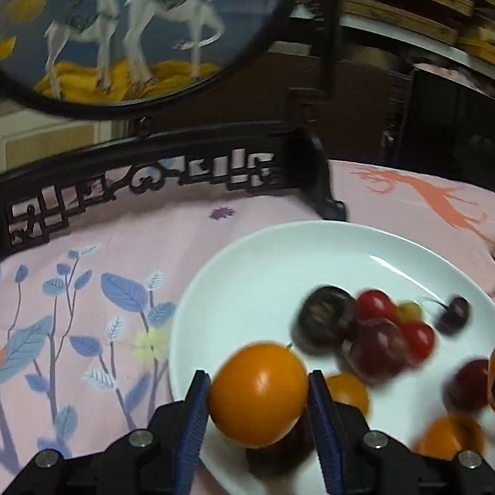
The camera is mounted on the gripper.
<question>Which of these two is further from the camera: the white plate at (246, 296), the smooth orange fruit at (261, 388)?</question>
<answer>The white plate.</answer>
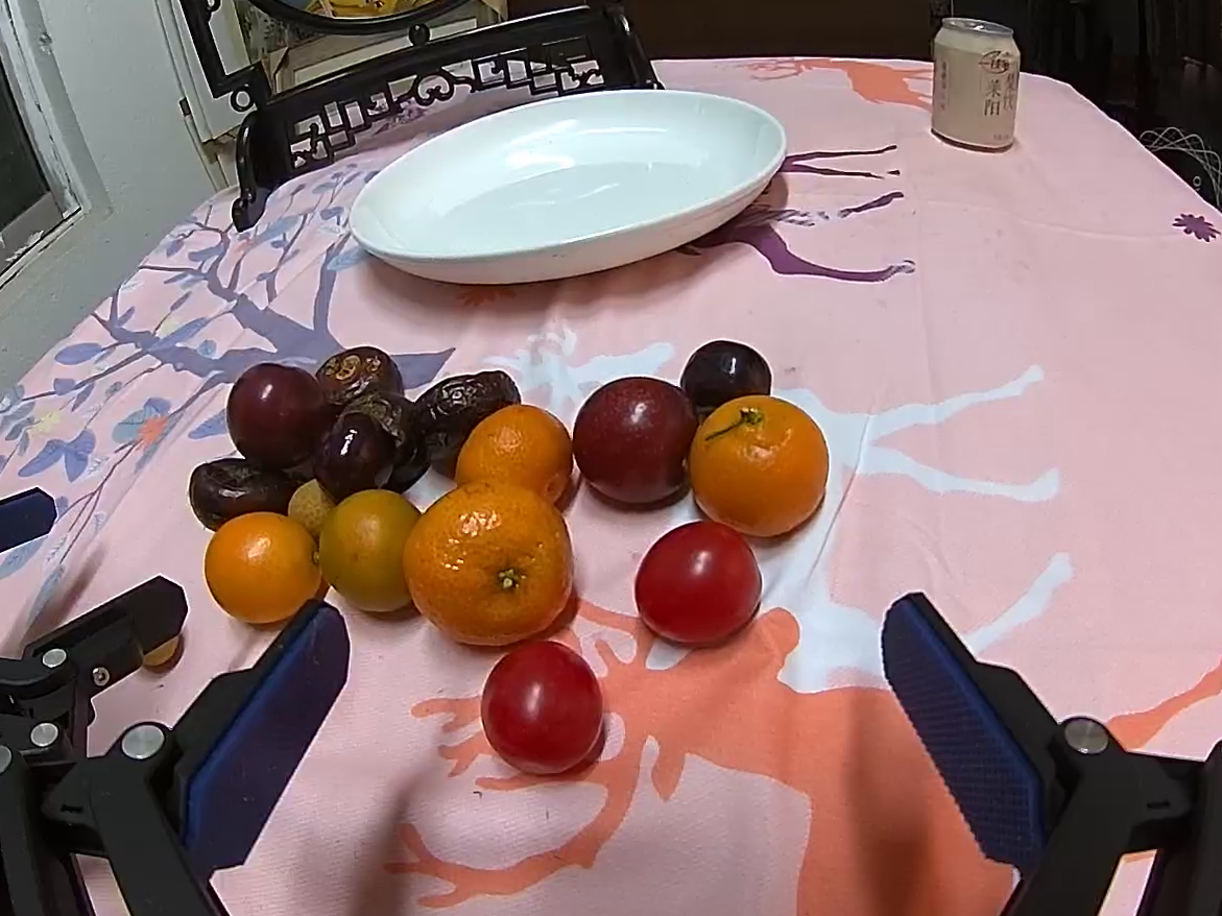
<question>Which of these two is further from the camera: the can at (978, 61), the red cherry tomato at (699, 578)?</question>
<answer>The can.</answer>
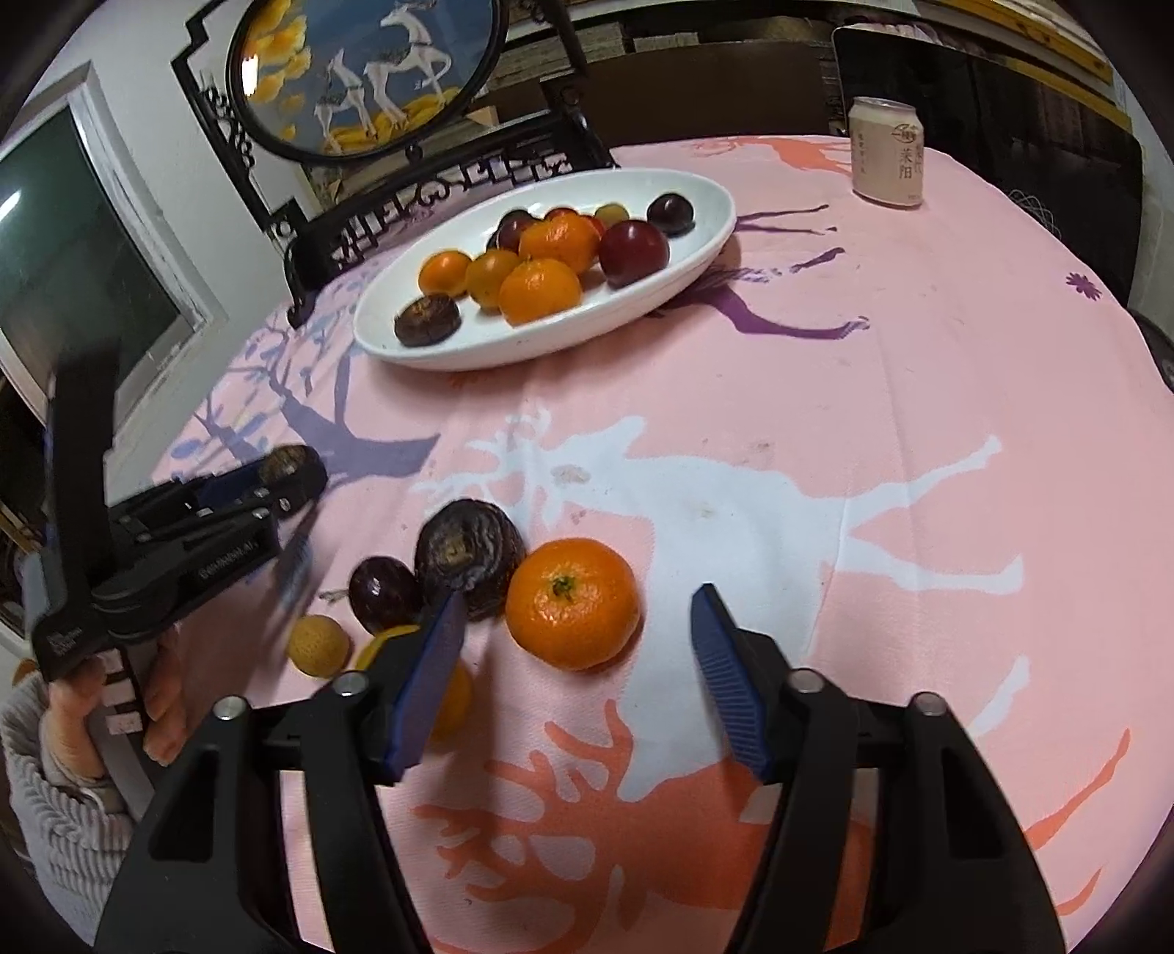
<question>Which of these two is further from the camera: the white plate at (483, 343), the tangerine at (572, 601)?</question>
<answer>The white plate.</answer>
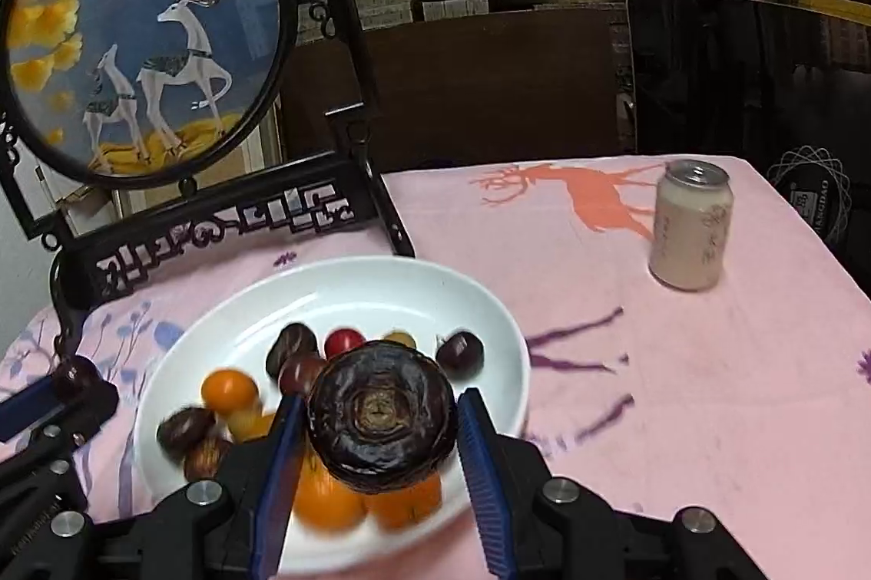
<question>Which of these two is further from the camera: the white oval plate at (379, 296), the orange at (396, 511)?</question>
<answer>The white oval plate.</answer>
